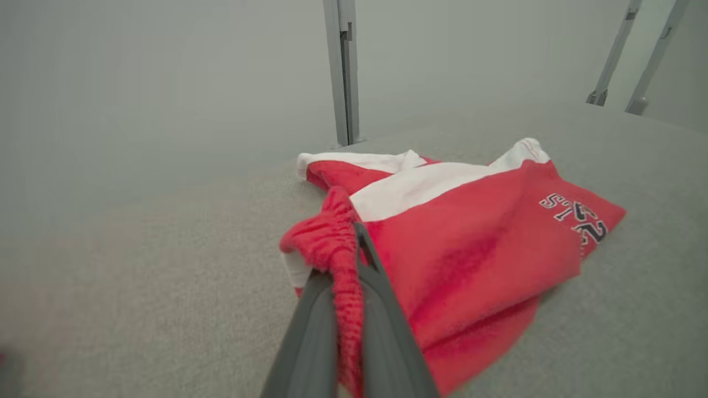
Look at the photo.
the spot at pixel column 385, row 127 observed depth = 72.4cm
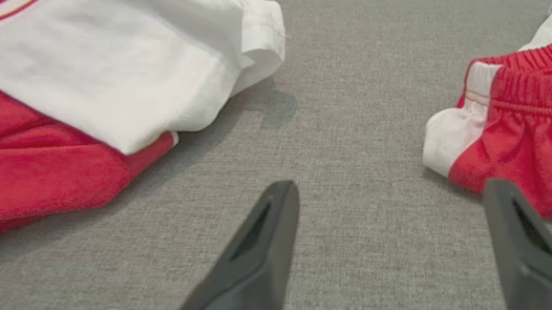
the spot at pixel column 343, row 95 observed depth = 26.3cm
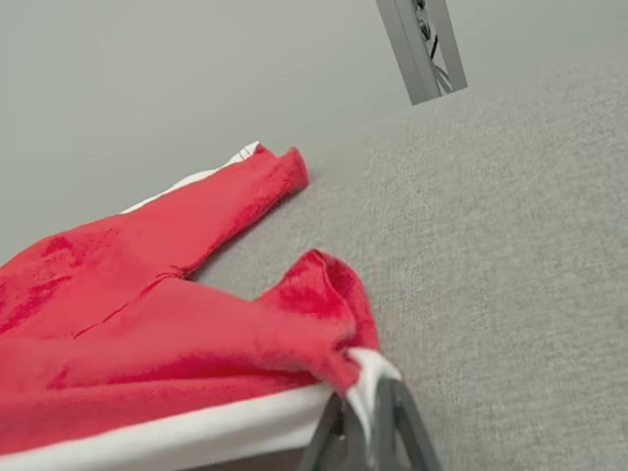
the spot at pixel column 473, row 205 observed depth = 23.3cm
